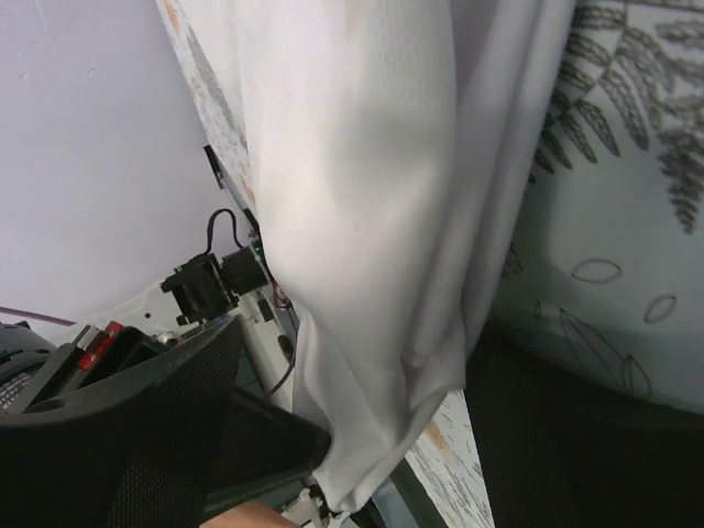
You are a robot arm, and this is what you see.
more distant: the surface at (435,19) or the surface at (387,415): the surface at (387,415)
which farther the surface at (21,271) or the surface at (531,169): the surface at (21,271)
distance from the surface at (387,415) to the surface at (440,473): 18 centimeters
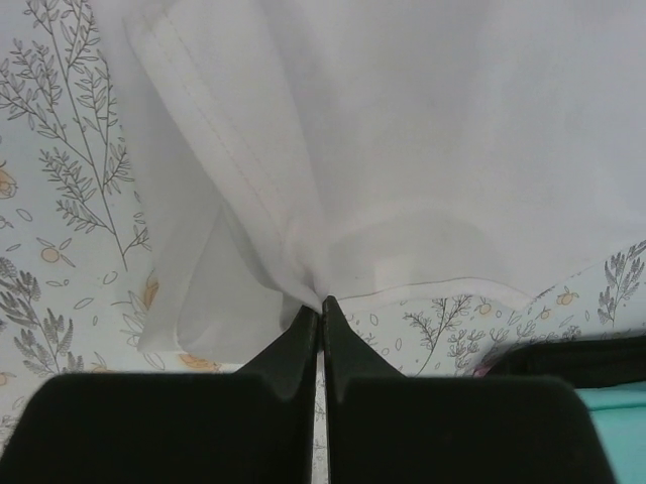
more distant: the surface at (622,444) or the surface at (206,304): the surface at (622,444)
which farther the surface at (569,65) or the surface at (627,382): the surface at (627,382)
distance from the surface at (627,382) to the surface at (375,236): 24 centimeters
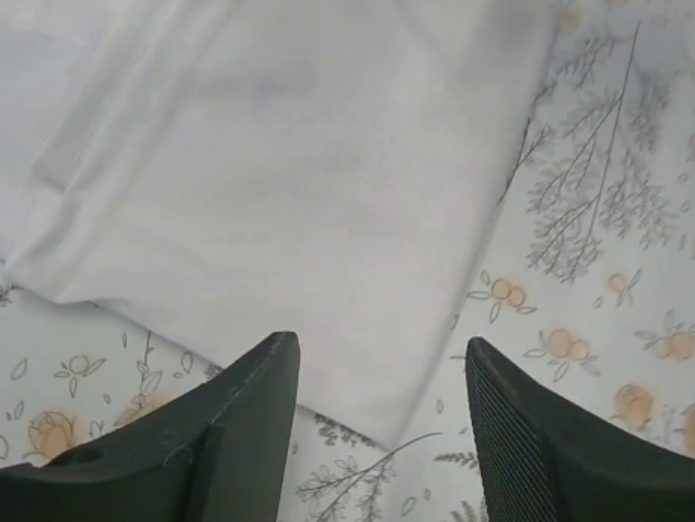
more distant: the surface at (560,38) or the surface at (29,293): the surface at (560,38)
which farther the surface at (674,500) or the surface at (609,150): the surface at (609,150)
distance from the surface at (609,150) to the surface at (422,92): 10 centimeters
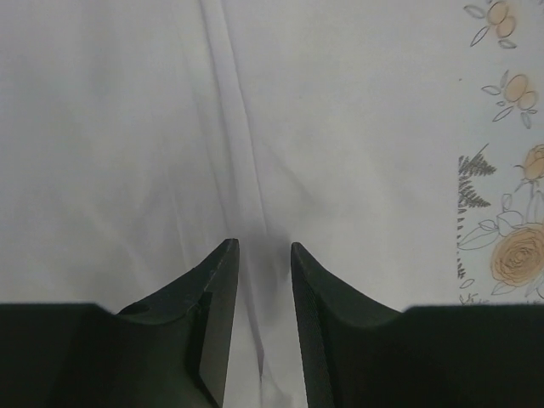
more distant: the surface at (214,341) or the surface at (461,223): the surface at (461,223)
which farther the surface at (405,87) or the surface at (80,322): the surface at (405,87)
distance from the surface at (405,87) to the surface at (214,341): 14 centimeters
